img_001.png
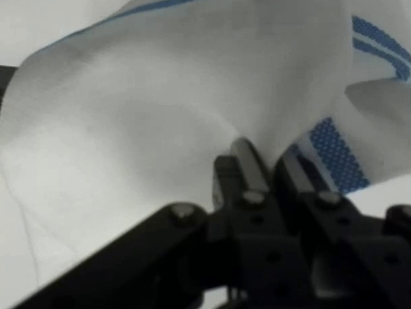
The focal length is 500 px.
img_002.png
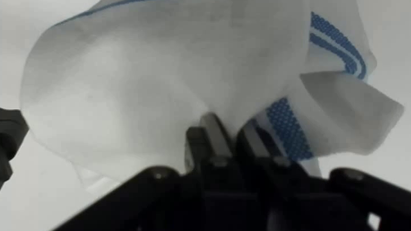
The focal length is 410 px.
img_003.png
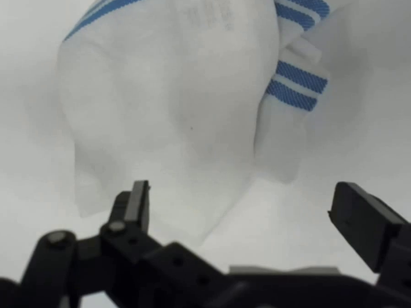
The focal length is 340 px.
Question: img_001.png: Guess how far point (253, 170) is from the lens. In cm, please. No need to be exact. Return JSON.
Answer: {"estimate_cm": 15}

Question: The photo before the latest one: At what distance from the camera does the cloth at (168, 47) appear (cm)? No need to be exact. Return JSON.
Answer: {"estimate_cm": 18}

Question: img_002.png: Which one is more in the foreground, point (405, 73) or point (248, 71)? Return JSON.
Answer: {"estimate": "point (248, 71)"}

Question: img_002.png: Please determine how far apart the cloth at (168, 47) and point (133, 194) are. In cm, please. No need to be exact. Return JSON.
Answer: {"estimate_cm": 8}

